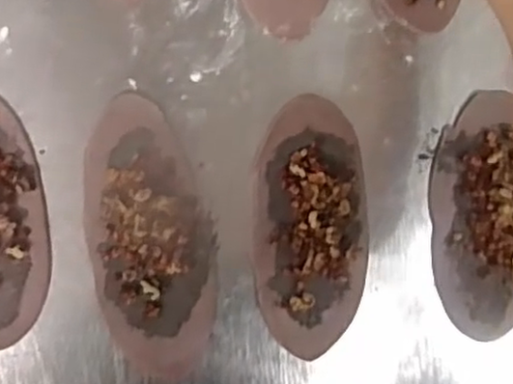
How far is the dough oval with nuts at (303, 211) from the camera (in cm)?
50.4
